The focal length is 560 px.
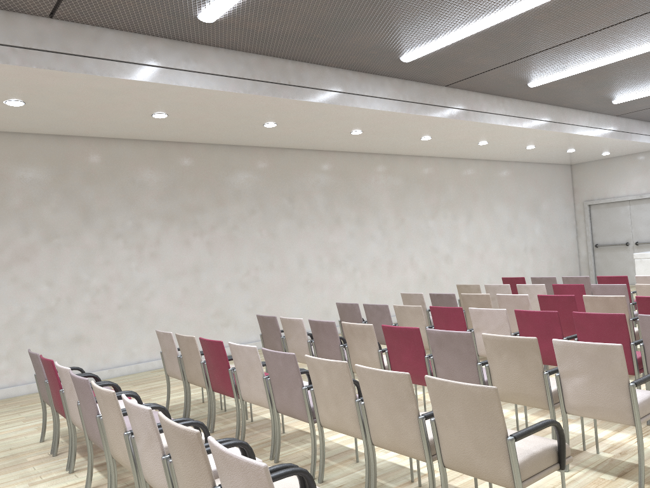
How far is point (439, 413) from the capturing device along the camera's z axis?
9.62 ft

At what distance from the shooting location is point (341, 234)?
35.9 feet

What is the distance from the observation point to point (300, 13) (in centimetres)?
570

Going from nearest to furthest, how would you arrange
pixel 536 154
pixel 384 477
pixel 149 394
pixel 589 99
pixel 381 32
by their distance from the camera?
pixel 384 477, pixel 381 32, pixel 149 394, pixel 589 99, pixel 536 154

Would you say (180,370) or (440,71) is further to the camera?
(440,71)

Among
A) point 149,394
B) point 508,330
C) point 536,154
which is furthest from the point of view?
point 536,154

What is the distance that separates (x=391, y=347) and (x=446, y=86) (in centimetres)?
530

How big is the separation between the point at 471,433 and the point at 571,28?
575 cm

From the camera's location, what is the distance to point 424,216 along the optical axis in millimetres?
12387

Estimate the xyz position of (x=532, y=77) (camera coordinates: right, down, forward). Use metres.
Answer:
(3.21, -2.58, 8.71)

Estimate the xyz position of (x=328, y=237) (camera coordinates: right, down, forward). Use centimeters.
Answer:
(7, -14, 1074)

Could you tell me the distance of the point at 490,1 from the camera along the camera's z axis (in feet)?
19.0

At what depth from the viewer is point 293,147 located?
33.4ft

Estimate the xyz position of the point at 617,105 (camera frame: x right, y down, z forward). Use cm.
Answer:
(577, -275, 1112)

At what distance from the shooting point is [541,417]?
16.0 ft

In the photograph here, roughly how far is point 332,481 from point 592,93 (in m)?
8.88

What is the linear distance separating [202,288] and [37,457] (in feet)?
14.5

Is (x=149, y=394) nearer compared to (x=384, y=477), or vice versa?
(x=384, y=477)

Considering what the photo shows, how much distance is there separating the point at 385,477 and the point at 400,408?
100 cm

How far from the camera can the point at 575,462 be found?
152 inches

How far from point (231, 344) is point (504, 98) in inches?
285

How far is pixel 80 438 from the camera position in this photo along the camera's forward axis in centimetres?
531

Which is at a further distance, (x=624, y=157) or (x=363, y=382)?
(x=624, y=157)
